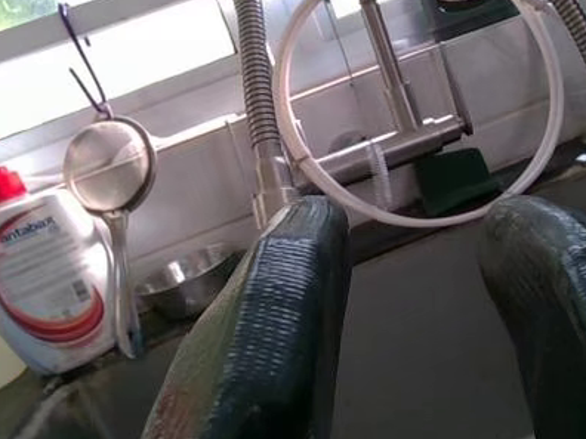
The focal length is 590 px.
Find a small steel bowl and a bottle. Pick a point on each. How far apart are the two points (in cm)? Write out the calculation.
Small steel bowl: at (188, 284), depth ≈ 46.0 cm
Bottle: at (37, 256), depth ≈ 43.3 cm
Offset across the image ≈ 10.6 cm
Depth offset = 46.0 - 43.3 = 2.7 cm
Straight-line distance = √(offset across the image² + depth offset²) = √(10.6² + 2.7²) = 10.9 cm
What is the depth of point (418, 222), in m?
0.459
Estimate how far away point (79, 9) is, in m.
0.485
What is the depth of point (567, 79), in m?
0.524
